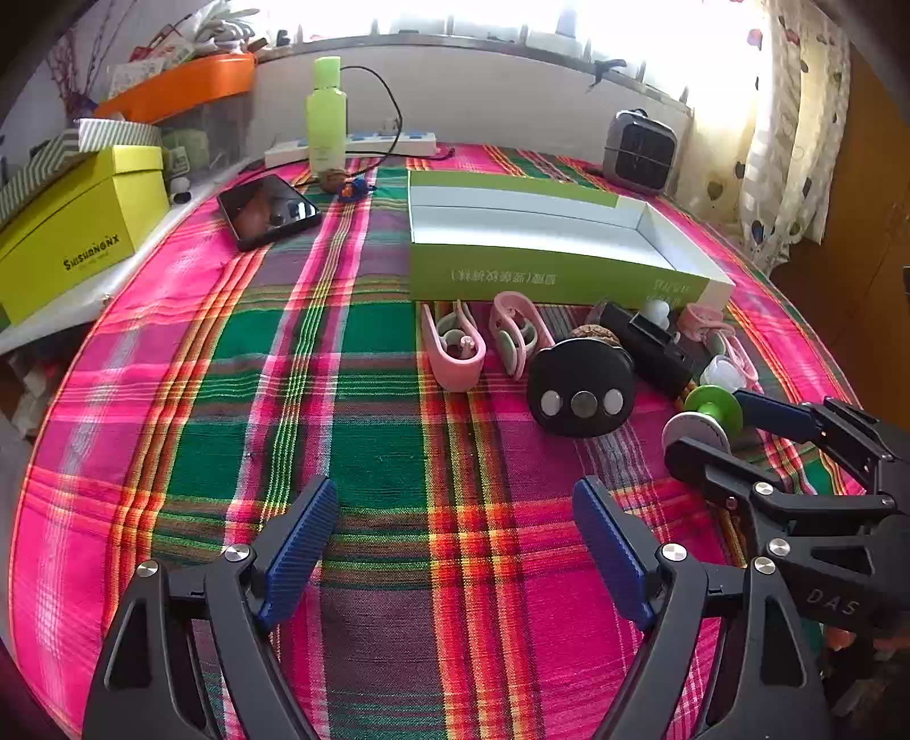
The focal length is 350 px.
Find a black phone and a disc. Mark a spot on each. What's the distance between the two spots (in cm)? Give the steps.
Black phone: at (267, 210), depth ≈ 25.0 cm
Disc: at (579, 387), depth ≈ 13.3 cm
Gap across the image ≈ 26.7 cm
Depth gap = 25.0 − 13.3 = 11.7 cm
Total distance = √(gap across the image² + depth gap²) = √(26.7² + 11.7²) = 29.2 cm
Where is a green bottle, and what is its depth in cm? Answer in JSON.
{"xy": [325, 114], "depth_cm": 28.3}
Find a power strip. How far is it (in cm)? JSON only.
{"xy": [364, 145], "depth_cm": 39.2}
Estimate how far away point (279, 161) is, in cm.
38.5
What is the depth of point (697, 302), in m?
0.208
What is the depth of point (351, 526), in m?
0.112
